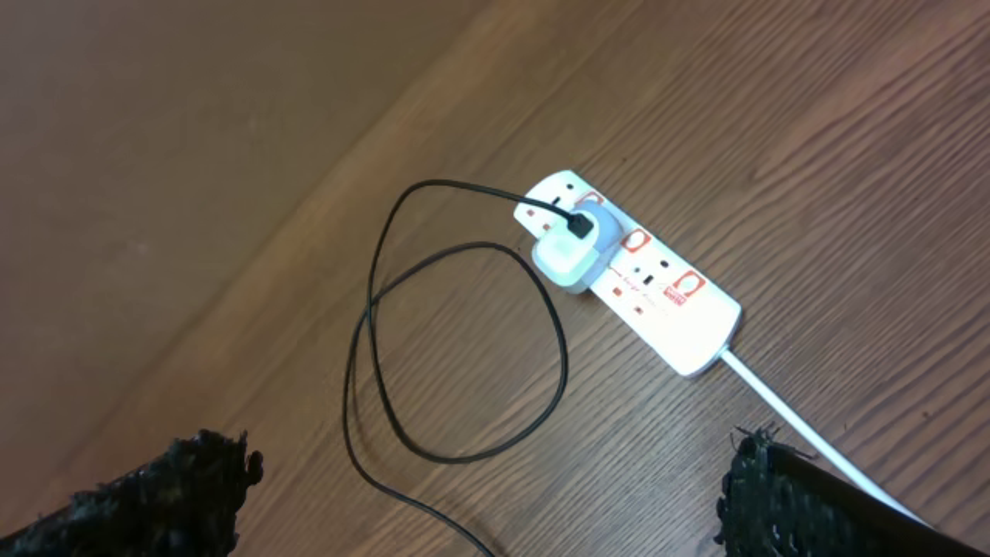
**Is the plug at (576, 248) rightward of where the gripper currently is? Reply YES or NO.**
YES.

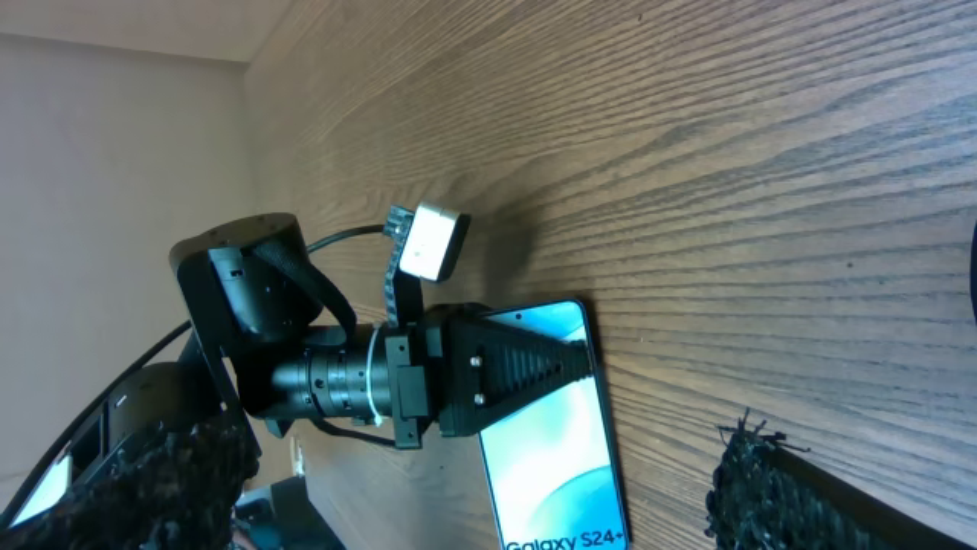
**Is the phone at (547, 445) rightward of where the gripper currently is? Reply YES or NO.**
YES.

